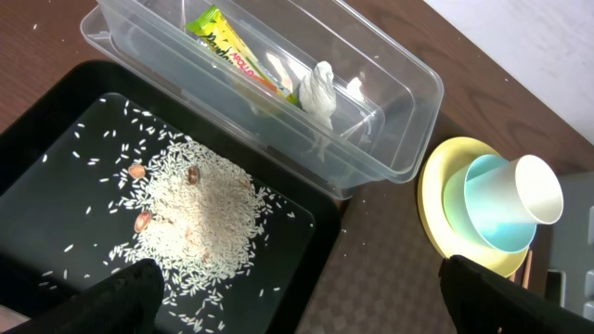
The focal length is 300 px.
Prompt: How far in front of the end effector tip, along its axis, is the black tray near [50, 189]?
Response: Approximately 5.7 in.

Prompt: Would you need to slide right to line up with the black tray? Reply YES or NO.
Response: NO

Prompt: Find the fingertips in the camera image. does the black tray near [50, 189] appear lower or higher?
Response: Higher.

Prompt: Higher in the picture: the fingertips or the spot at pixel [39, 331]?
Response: The fingertips.

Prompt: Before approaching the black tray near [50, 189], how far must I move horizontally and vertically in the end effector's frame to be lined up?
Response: Left 8.2 in and down 2.1 in.

